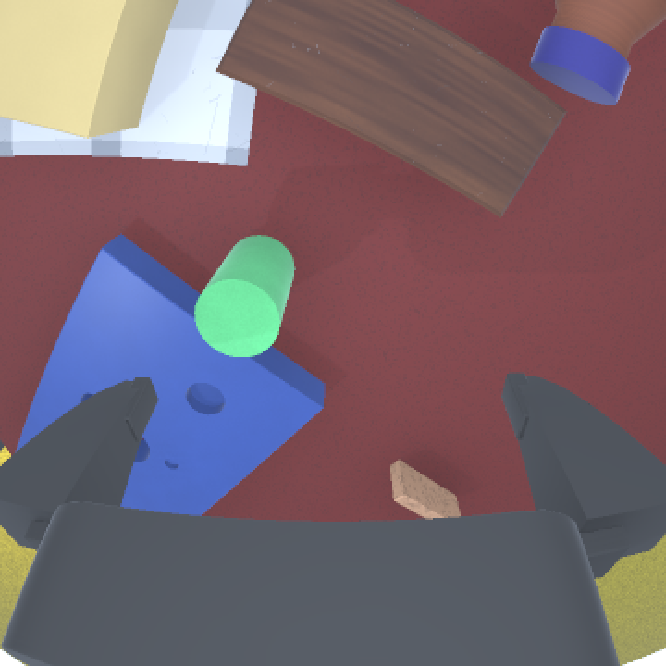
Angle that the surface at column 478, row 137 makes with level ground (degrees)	0°
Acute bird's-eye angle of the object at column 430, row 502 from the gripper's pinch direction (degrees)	44°
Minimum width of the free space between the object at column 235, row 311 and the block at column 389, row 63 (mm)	53 millimeters
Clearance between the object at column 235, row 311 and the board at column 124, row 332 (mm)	13 millimeters
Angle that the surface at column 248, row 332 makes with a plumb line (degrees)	90°
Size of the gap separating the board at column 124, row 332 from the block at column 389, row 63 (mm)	83 millimeters
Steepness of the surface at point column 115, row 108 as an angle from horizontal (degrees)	90°
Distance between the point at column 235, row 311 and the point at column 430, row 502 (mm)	151 millimeters
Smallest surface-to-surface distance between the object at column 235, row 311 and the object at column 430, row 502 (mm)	112 millimeters
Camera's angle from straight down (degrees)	30°
